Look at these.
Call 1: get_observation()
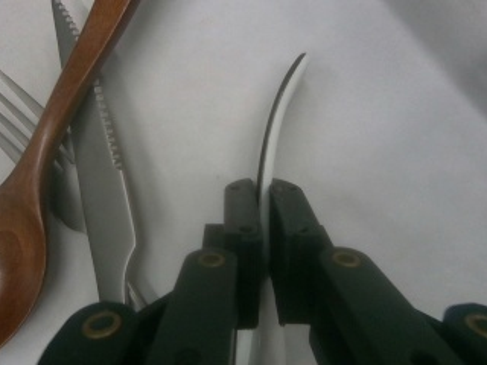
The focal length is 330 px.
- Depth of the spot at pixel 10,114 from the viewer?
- 131 millimeters
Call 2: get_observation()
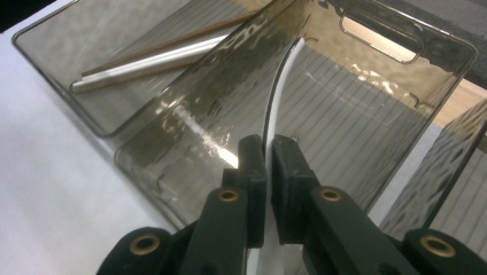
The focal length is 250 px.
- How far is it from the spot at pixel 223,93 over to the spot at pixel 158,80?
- 94 millimeters
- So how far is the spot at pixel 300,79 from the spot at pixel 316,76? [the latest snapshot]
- 19 millimeters
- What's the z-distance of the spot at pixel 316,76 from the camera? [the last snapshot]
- 288 millimeters
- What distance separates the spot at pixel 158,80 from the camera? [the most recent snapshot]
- 295 millimeters
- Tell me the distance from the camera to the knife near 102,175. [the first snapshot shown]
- 113 millimeters
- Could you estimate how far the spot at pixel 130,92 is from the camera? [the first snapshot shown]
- 127 millimeters
